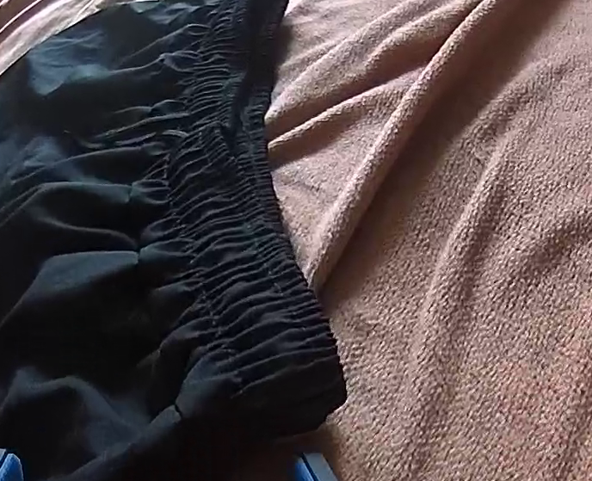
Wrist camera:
**Where in the image can you see the pants?**
(52, 260)

